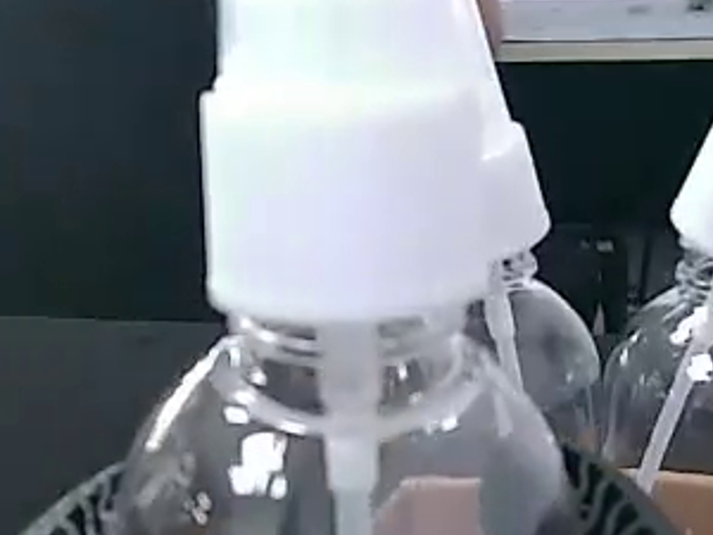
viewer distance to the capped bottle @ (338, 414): 9.5 centimeters.
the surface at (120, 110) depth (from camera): 63.7 centimeters.
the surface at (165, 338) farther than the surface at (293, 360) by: 29.1 centimeters.
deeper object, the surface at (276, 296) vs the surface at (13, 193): The surface at (13, 193).
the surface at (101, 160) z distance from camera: 65.6 centimeters.
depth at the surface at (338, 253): 9.0 centimeters.
